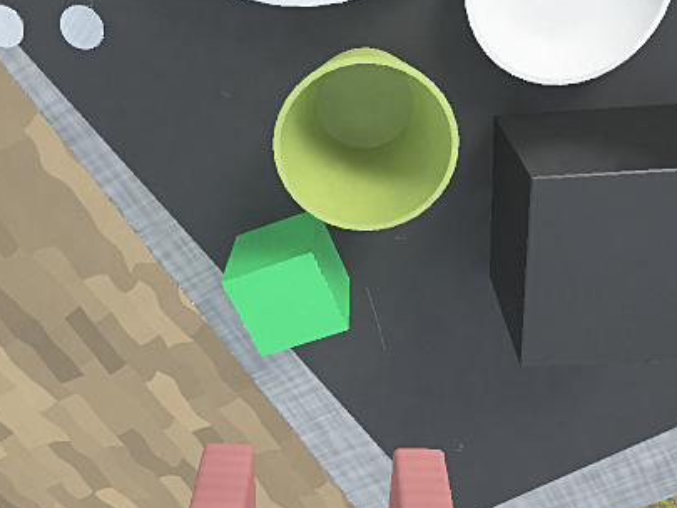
Q1. Gripper-to-coin located at (2, 25) alignment offset, please. In meters, please.
A1. 0.179 left; 0.037 up

Q2. Teleop check — nudging the hand 0.61 m forward, would it still be short of the cup located at (365, 141)?
A2. No

Q3. In the image from the wrist camera, what shift lines the gripper up on the coin located at (82, 27)? In meters, please.
A3. 0.136 left; 0.036 up

Q4. lateral offset of the cup located at (365, 141) from the end effector's fingertips. In meters, please.
A4. 0.017 right

Q5. How far apart are the fingertips and the cube located at (288, 283)? In meters, please. Just the number.
A5. 0.232

Q6. How far to the left or right of where the gripper is pointing is point (243, 226)? In meters, please.
A6. 0.057 left

